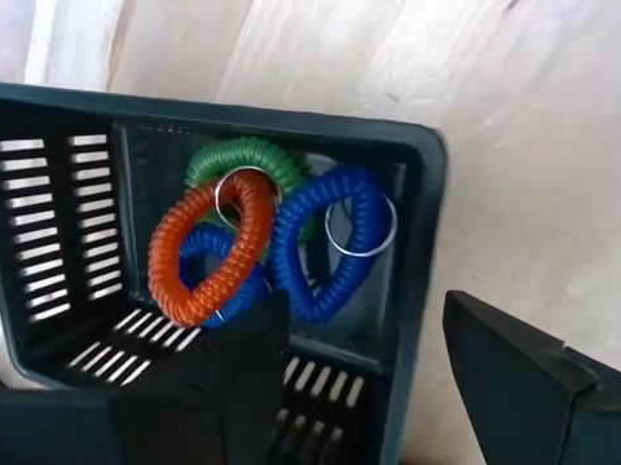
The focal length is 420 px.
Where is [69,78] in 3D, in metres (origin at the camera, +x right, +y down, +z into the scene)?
(-0.106, -0.068, 0.187)

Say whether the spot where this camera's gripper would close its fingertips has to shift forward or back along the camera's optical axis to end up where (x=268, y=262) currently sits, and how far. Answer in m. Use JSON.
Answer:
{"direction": "forward", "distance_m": 0.043}

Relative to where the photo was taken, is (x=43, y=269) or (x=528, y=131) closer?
(x=528, y=131)

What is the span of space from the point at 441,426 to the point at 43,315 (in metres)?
0.167

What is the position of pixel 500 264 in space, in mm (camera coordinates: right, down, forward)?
(63, 10, 135)

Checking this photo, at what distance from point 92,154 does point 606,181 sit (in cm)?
18.5

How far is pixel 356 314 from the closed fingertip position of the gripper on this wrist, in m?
0.053

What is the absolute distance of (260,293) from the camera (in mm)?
159

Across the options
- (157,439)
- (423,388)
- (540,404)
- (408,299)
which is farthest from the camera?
(423,388)

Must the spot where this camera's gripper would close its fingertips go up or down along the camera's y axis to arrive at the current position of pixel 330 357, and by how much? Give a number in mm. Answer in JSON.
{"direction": "down", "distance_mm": 30}

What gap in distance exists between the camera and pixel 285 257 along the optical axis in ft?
0.477

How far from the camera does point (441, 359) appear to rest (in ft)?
0.505

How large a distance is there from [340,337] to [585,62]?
12.2 centimetres

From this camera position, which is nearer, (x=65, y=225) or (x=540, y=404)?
(x=540, y=404)

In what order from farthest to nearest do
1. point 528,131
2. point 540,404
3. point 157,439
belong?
1. point 528,131
2. point 540,404
3. point 157,439

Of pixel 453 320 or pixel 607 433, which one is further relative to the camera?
pixel 453 320

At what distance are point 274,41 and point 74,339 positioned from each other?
147mm

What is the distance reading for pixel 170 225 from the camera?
152 millimetres

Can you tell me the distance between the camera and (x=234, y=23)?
0.488ft

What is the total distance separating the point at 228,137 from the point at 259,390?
4.14 inches

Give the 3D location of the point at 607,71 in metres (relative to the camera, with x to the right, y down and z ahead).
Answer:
(0.080, -0.044, 0.109)

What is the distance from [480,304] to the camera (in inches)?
3.73

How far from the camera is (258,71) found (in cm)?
15.1

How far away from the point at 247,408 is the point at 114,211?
0.481 ft

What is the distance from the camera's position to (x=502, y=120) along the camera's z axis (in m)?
0.123

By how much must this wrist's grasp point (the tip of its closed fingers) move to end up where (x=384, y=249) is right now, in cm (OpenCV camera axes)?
(1.2, -1.4, 3.7)

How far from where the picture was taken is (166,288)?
145 millimetres
